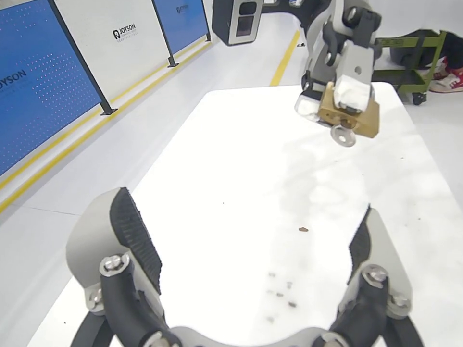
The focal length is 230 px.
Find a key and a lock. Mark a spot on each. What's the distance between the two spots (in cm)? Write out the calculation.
Key: at (343, 136), depth ≈ 15.3 cm
Lock: at (369, 120), depth ≈ 15.9 cm
Offset in the image plane ≈ 2.5 cm
Depth offset = 15.9 - 15.3 = 0.6 cm
Total distance = sqrt(offset in the image plane^2 + depth offset^2) = sqrt(2.5^2 + 0.6^2) = 2.6 cm
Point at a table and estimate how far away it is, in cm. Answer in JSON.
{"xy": [231, 142], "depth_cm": 55.6}
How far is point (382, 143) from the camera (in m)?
0.482
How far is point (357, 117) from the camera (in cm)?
15.6
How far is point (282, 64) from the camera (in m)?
2.831
